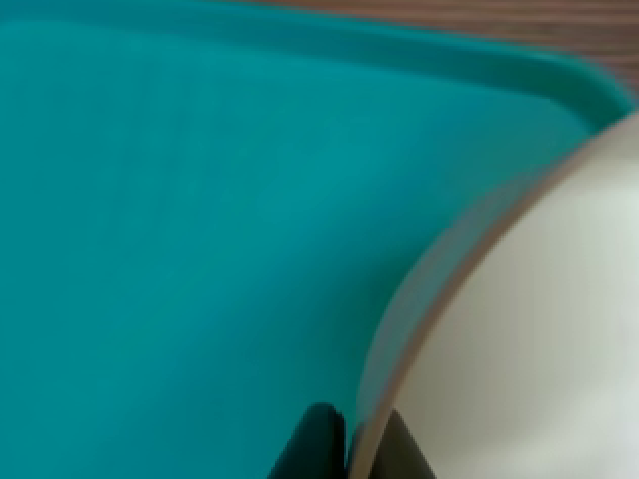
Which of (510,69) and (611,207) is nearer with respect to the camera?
(611,207)

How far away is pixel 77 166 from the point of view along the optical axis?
276 millimetres

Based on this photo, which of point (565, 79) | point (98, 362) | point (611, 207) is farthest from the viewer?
point (98, 362)

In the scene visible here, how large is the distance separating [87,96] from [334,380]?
0.156m

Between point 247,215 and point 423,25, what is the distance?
4.11 inches

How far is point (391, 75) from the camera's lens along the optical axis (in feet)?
0.848

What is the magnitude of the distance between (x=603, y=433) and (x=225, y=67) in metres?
0.199

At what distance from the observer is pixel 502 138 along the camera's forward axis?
0.824 ft

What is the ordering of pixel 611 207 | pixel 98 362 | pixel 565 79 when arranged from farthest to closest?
1. pixel 98 362
2. pixel 565 79
3. pixel 611 207

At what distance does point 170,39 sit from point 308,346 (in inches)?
5.47

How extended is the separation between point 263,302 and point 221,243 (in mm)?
29

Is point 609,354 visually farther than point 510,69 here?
No

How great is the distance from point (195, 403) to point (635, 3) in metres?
0.235

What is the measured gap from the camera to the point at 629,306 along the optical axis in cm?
13.3

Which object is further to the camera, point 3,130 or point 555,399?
point 3,130

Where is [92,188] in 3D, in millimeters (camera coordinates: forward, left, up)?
(275, 94, 21)

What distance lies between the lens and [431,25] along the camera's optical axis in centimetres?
25.9

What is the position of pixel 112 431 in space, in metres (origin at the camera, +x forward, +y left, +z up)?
(0.270, 0.082, -0.076)

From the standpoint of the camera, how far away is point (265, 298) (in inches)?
10.35

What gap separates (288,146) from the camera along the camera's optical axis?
10.38 inches

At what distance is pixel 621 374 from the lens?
5.33 inches

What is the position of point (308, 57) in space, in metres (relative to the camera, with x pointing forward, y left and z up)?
(0.264, 0.004, 0.074)

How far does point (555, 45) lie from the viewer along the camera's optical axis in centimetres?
25.1
